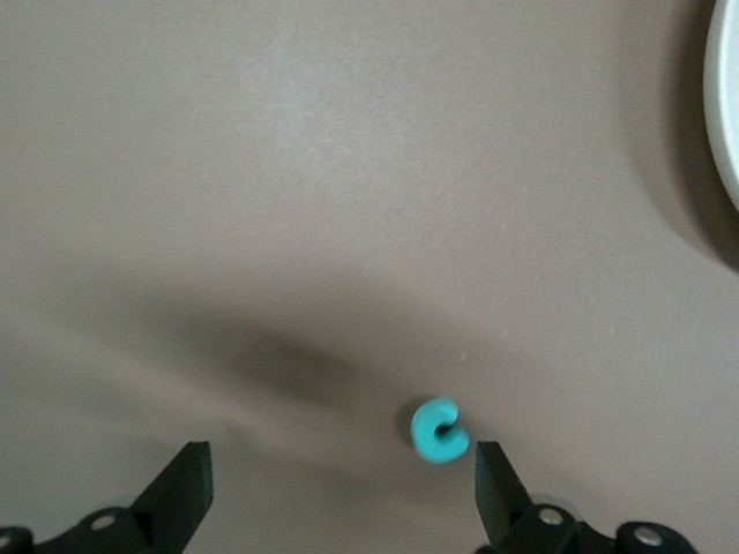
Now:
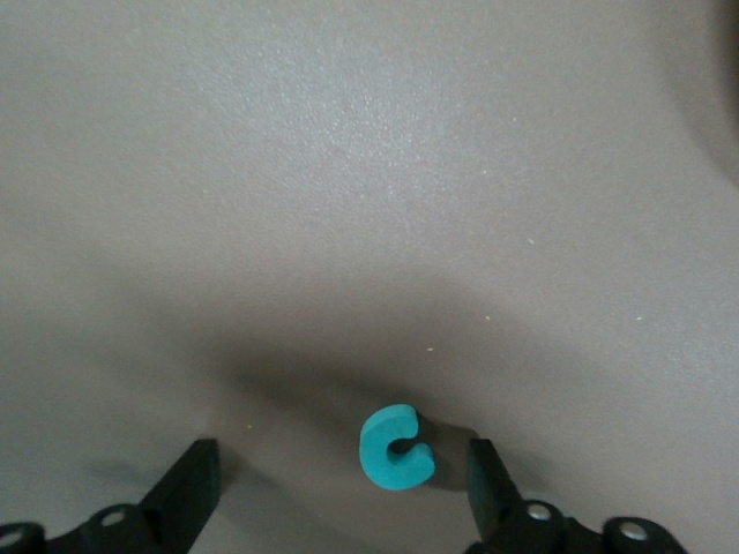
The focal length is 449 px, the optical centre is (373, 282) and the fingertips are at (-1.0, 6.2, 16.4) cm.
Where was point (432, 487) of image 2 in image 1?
[463, 459]
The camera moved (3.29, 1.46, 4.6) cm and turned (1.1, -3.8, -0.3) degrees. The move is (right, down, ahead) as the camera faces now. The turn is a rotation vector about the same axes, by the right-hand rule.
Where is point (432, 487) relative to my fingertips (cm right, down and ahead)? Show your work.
Same point in image 1: (463, 459)
Lens distortion: small
Without the rotation = (463, 459) rotated by (-1.1, 3.8, 0.3) degrees = (494, 472)
Shift in x = 494 - 432 = 62 px
Pixels from centre = 494 - 373 = 121 px
Depth = (focal length * move right - pixels from centre * move ahead) / shift = (449 * 3.29 - 121 * 4.6) / 62 = (1477.21 - 556.6) / 62 = 920.61 / 62 = 14.8 cm
Right of the camera = (x - centre x) * depth / focal length = (432 - 373) * 14.8 / 449 = 1.9 cm
Down from the camera = (y - centre y) * depth / focal length = (487 - 282) * 14.8 / 449 = 6.8 cm
Offset = (right, down, depth) - fingertips = (1.9, 6.8, 14.8) - (-1.0, 6.2, 16.4) = (2.9, 0.6, -1.6) cm
Would closing now pinch that exact spot? maybe
